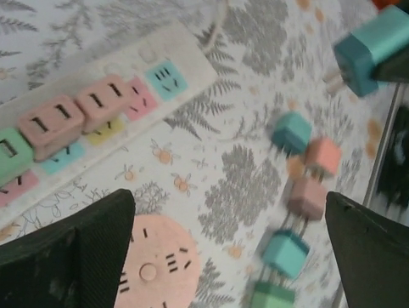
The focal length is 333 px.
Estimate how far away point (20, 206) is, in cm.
24.9
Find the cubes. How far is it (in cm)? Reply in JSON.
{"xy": [301, 198], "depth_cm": 40.7}
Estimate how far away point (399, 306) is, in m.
0.083
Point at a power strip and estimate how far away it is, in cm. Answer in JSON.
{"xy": [127, 60], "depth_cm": 31.9}
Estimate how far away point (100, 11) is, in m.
0.348
